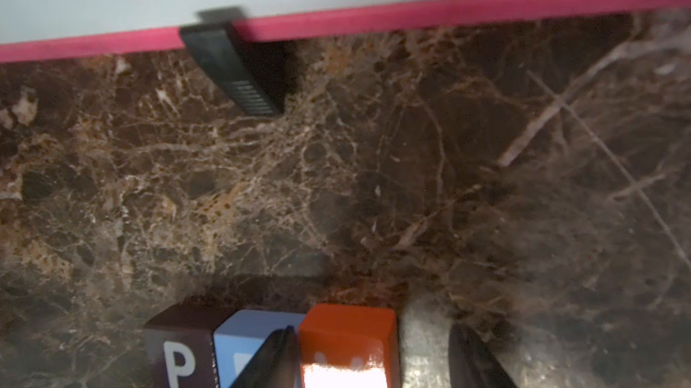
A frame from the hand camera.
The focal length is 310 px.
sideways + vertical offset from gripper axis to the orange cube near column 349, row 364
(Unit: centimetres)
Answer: left: 0.6 and down: 0.3
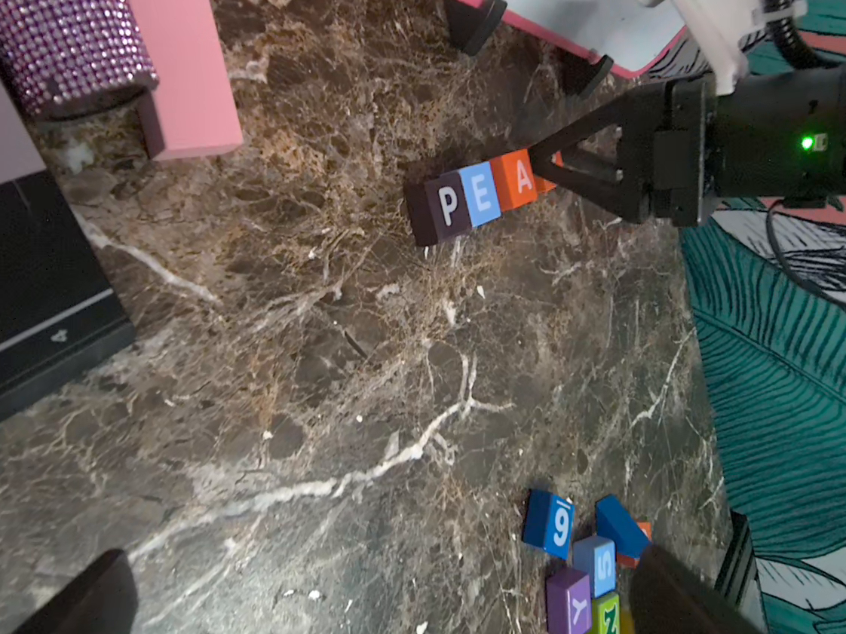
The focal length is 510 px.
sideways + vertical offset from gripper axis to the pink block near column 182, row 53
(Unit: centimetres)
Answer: left: 6.5 and up: 7.7
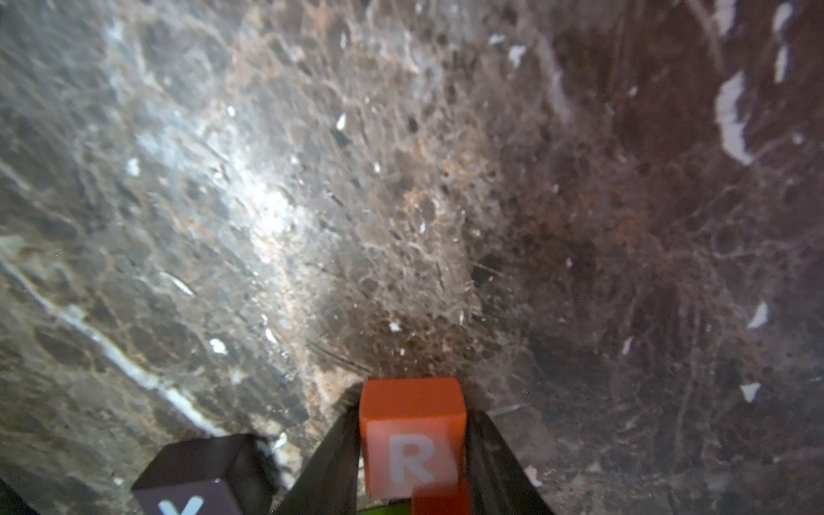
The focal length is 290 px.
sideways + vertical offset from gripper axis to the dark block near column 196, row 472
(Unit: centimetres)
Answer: left: 6.4 and down: 0.3
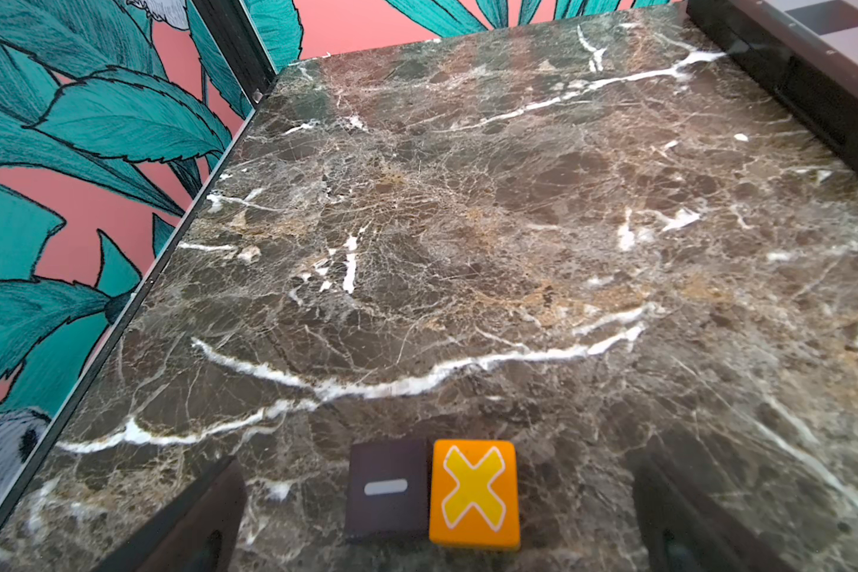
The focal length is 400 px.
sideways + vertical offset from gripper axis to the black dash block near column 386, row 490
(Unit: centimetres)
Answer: left: 1.8 and down: 4.5
